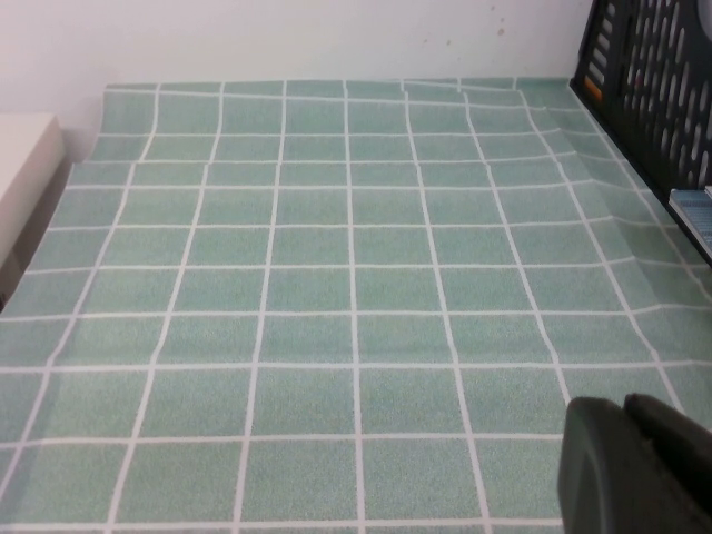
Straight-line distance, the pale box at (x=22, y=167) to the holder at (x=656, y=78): 42.3cm.
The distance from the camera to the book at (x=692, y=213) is 31.7cm.
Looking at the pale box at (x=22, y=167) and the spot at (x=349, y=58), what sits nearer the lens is the pale box at (x=22, y=167).
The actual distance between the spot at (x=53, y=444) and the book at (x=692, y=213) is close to 30.6cm.
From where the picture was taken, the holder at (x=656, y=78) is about 44.3cm away.
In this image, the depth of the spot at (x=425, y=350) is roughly 33.6cm.
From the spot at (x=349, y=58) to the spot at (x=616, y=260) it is 27.7cm.
